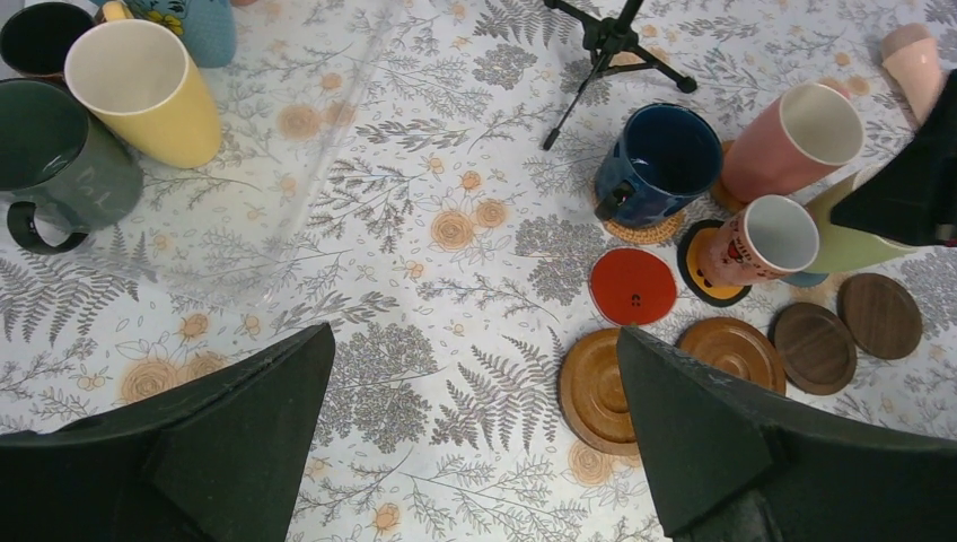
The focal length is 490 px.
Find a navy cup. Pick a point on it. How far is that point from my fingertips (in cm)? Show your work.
Where the fingertips would meet: pixel (473, 337), depth ≈ 14.9 cm
Navy cup: pixel (659, 169), depth ≈ 48.8 cm
Forward = object depth - fingertip depth = 48.8 - 14.9 = 33.9 cm
Right of the fingertips ≈ 18.2 cm
Down from the fingertips ≈ -12.6 cm
Total distance = sqrt(forward^2 + right^2 + down^2) = sqrt(33.9^2 + 18.2^2 + (-12.6)^2) = 40.5 cm
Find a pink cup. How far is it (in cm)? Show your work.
Location: (796, 164)
Edge pixels: (767, 109), (810, 183)
Size in the image = sqrt((810 - 767)^2 + (183 - 109)^2) = 86 px
Physical size ≈ 7.6 cm
Depth = focal length * physical size / size in the image = 490 * 7.6 / 86 = 43.3 cm
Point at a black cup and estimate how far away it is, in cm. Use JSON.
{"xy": [44, 27], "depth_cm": 37.5}
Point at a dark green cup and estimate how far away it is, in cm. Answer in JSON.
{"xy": [71, 175], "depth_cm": 34.0}
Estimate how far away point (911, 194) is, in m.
0.30
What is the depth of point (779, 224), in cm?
42.3
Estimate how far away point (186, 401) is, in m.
0.09
